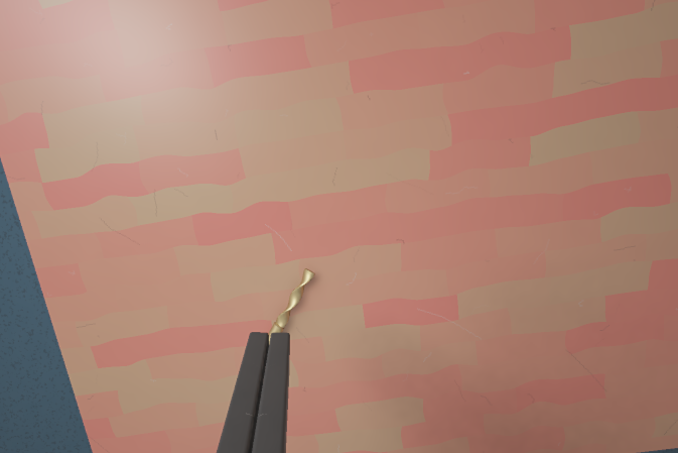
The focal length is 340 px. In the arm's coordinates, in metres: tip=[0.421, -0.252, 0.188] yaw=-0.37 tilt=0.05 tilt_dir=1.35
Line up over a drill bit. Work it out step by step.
Drill bit: at (291, 303)
Going straight down, the gripper lands at: (284, 270)
Offset right in the picture ≈ 0.006 m
Offset up in the picture ≈ -0.020 m
Picture right, in the arm's axes = (cos(yaw), sin(yaw)) = (cos(-0.37), sin(-0.37)) = (0.932, -0.362)
Picture up, in the arm's axes = (-sin(yaw), cos(yaw)) = (0.362, 0.932)
Move = offset right × picture right + offset up × picture up = 0.006 × (0.932, -0.362) + (-0.020) × (0.362, 0.932) = (-0.002, -0.021) m
Target = tip + move = (0.421, -0.252) + (-0.002, -0.021) = (0.419, -0.273) m
Distance to move = √((-0.002)² + (-0.021)²) = 0.021 m
Lined up before moving (within 0.02 m)? 0.021 ≥ 0.02, so no
